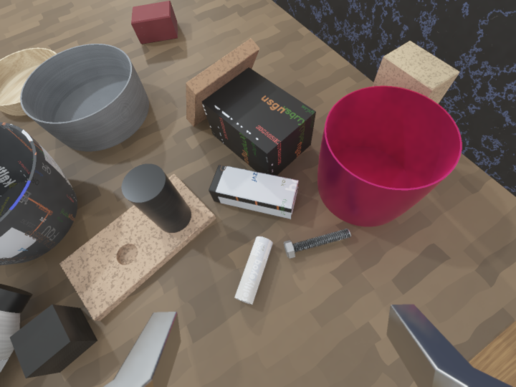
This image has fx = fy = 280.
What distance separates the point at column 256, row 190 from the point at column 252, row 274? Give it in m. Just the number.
0.07
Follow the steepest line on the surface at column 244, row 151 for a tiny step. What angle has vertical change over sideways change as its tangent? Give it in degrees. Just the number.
90
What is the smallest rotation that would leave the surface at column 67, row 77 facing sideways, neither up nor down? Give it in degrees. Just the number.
3
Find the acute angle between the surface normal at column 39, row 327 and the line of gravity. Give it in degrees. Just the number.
0
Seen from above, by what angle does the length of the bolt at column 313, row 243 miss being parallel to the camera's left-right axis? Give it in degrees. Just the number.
14
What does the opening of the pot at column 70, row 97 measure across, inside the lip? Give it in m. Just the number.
0.11
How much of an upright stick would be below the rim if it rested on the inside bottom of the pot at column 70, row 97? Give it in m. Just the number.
0.04
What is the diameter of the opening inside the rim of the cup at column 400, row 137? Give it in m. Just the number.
0.08
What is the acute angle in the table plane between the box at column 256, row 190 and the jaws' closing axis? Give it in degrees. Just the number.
17
